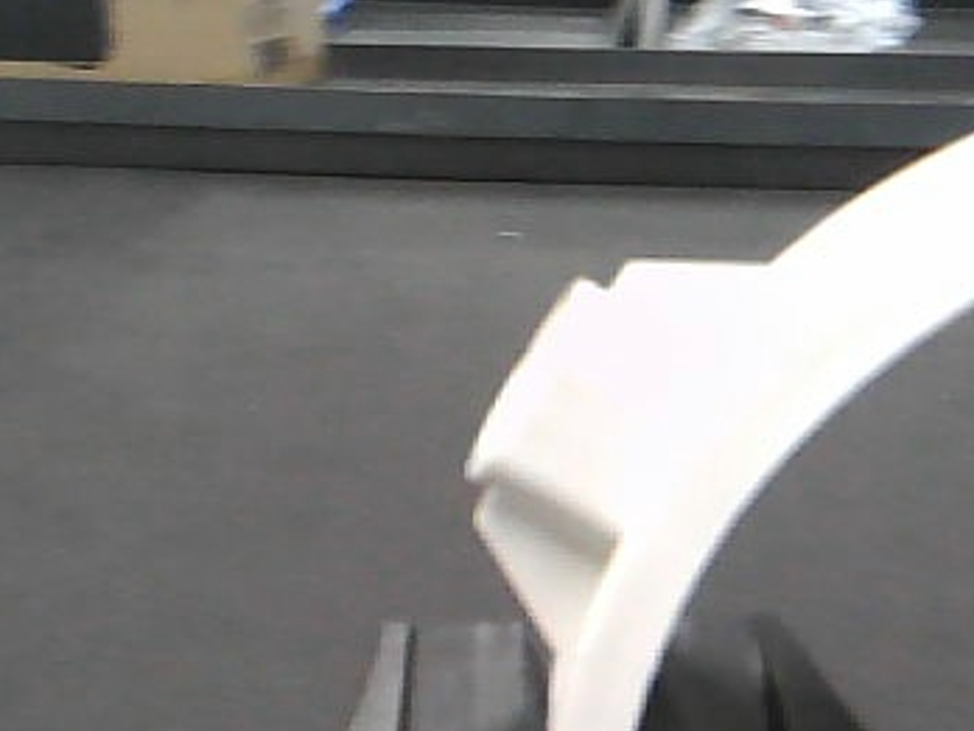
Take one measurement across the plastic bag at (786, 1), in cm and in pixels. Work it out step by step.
Physical size ≈ 26.8 cm
Edges: (699, 0), (914, 4)
Apparent size = sqrt((914 - 699)^2 + (4 - 0)^2) = 215 px
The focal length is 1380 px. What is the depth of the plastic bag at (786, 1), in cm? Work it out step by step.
Depth = focal length * physical size / apparent size = 1380 * 26.8 / 215 = 172.0 cm
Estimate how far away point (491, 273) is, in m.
0.990
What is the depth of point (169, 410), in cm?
82.3
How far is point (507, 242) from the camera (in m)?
1.039
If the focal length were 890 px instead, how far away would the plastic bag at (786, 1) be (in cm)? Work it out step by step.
Depth = focal length * physical size / apparent size = 890 * 26.8 / 215 = 110.9 cm
